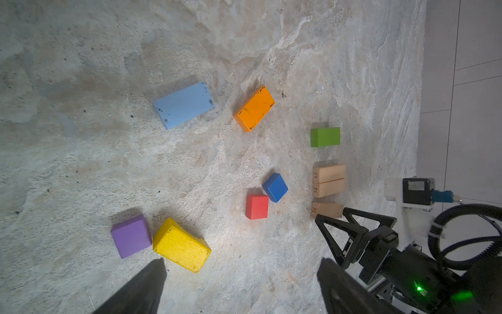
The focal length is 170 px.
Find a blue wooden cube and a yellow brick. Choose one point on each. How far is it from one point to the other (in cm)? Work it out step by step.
Blue wooden cube: pixel (178, 107), depth ≈ 18.9 cm
Yellow brick: pixel (187, 250), depth ≈ 19.3 cm
Gap in the image plane ≈ 14.6 cm
Depth gap = 19.3 - 18.9 = 0.4 cm
Total distance = √(gap in the image plane² + depth gap²) = √(14.6² + 0.4²) = 14.6 cm
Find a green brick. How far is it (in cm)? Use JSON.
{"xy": [323, 138], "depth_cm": 30.3}
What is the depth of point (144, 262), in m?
0.20
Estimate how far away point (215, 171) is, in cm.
23.1
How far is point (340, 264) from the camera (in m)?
0.26
